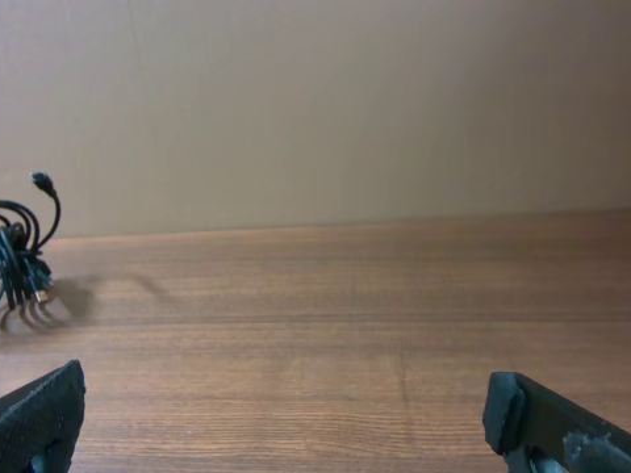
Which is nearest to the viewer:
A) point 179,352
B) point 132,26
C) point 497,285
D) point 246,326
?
point 179,352

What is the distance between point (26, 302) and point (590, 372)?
573mm

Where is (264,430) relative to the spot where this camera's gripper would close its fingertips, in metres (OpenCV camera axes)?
(-0.032, 0.107, 0.215)

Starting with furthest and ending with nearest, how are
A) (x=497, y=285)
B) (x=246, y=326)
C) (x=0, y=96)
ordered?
(x=0, y=96) → (x=497, y=285) → (x=246, y=326)

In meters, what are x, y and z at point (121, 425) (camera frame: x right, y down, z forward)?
(-0.149, 0.145, 0.317)

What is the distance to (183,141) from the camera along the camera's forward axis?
58.2 cm

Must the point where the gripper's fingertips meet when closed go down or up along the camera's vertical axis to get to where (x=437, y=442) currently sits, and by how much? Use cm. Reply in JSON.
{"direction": "down", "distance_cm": 10.7}

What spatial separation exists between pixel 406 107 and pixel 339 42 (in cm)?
11.9

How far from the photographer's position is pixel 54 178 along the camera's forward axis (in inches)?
23.83

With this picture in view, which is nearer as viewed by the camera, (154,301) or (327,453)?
(327,453)

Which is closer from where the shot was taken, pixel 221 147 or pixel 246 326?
pixel 246 326

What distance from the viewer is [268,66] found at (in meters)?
0.538

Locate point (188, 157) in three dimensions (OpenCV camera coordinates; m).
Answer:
(-0.179, -0.112, 0.592)

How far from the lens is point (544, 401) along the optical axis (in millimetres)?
80

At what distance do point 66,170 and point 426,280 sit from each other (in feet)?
1.710

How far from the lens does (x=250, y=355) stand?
0.384 metres

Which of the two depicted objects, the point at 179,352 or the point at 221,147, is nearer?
the point at 179,352

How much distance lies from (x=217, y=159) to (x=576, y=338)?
0.466 meters

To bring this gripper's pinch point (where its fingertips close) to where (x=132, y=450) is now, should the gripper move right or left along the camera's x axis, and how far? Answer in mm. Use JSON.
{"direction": "left", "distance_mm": 126}

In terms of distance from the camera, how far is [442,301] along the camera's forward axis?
0.446m

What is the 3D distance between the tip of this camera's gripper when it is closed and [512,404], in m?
0.046

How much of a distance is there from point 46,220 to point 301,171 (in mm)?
403

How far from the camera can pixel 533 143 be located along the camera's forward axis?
1.921 ft

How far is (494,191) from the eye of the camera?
61.6cm

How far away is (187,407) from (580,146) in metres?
0.582

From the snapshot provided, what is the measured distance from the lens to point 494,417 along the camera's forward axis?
97 mm

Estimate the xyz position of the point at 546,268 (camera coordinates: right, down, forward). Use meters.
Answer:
(0.258, 0.036, 0.492)
